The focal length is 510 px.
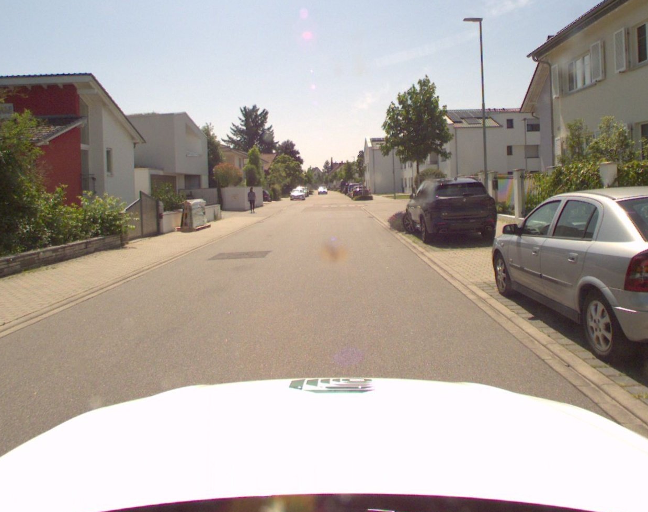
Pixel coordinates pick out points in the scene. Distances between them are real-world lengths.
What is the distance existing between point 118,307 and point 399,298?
12.7 ft

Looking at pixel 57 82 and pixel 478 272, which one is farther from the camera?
pixel 57 82

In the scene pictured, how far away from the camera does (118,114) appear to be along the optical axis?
76.0 feet

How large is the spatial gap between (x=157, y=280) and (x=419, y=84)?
1241 cm

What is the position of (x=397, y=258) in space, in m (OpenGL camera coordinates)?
(1.61, -0.02, -11.23)

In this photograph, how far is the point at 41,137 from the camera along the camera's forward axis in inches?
449

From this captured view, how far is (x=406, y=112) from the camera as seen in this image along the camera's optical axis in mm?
17915

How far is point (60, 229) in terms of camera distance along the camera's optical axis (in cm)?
1354

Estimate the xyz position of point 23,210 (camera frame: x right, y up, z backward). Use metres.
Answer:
(-6.86, 1.04, -11.53)

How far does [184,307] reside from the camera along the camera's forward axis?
6.94 m

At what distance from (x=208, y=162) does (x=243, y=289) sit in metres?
37.8

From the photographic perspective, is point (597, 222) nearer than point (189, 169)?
Yes

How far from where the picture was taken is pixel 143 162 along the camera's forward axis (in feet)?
110

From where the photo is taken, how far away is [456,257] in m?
10.8

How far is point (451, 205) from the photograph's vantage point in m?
12.7

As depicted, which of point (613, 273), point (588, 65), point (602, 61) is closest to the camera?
point (613, 273)

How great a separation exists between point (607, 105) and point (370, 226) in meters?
9.26

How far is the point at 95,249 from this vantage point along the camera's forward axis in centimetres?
1349

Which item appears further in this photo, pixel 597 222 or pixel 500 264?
pixel 500 264

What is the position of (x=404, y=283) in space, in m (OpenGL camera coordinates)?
(1.28, -0.40, -8.30)

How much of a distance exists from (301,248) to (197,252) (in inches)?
112

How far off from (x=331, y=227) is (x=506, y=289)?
13946mm

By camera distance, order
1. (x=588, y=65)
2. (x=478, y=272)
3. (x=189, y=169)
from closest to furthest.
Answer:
1. (x=478, y=272)
2. (x=588, y=65)
3. (x=189, y=169)
